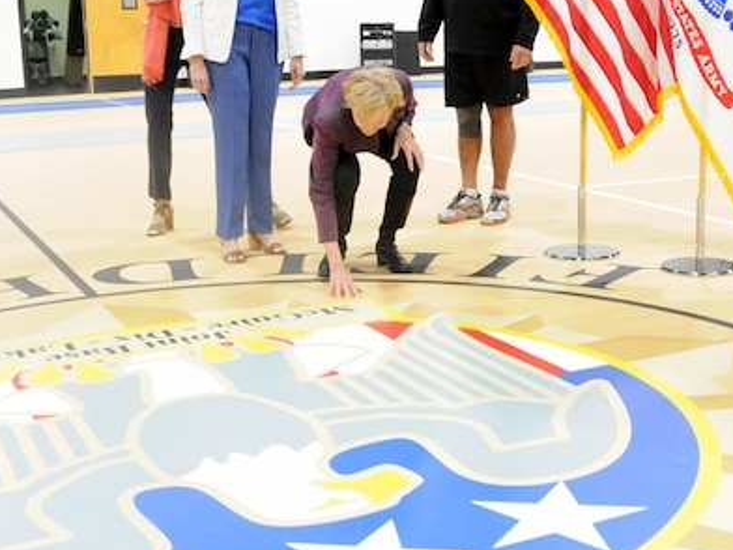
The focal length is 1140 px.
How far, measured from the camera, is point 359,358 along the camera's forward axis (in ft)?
11.5

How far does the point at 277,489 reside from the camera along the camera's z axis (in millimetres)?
2583

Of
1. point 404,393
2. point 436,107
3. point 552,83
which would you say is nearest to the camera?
point 404,393

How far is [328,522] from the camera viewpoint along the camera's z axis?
2404mm

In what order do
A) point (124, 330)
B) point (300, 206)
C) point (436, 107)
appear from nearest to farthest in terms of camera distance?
point (124, 330) < point (300, 206) < point (436, 107)

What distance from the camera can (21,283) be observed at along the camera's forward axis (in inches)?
185

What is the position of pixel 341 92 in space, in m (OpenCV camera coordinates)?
(-0.09, -0.69, 4.37)

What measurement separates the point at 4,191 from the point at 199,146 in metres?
2.17

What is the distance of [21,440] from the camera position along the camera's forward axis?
2.92m

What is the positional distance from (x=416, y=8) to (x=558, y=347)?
14448mm

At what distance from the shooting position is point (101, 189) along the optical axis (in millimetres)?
7125

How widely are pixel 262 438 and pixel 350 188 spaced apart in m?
1.81

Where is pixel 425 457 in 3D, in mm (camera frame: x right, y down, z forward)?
(141, 432, 2714)

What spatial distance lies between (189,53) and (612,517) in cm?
309

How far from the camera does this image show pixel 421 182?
22.8 feet

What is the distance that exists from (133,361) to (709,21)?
242 cm

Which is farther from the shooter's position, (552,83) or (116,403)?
(552,83)

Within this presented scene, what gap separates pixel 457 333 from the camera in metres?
3.72

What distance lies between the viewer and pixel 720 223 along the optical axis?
18.3ft

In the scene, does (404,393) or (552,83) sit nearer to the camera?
(404,393)

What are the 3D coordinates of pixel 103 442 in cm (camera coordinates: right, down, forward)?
(-64, 41, 290)

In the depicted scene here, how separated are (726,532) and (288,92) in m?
12.8
